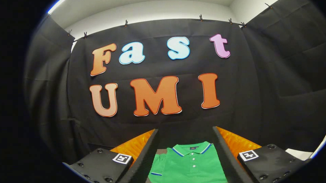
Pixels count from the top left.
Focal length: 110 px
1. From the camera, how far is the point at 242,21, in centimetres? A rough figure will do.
92 centimetres
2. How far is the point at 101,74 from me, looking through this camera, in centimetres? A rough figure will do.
93 centimetres
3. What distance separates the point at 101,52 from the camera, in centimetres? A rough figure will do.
95 centimetres
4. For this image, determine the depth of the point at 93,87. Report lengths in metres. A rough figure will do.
0.93 metres
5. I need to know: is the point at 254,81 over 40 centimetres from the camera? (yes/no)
yes
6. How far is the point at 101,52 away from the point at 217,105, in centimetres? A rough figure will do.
127 centimetres
